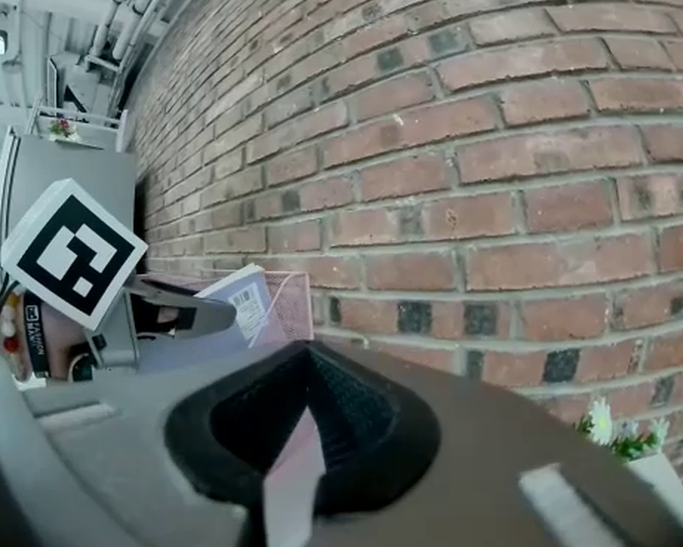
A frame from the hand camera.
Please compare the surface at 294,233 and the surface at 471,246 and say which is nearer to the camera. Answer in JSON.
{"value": "surface at 471,246"}
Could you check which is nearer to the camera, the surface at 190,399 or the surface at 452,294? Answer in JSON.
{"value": "surface at 190,399"}
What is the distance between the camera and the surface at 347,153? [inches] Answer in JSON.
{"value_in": 11.3}
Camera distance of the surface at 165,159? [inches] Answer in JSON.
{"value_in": 23.5}
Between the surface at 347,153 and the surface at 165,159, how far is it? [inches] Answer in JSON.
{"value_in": 30.0}
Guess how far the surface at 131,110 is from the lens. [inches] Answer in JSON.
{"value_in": 38.4}
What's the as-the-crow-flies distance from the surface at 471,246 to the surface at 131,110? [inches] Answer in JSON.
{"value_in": 88.3}
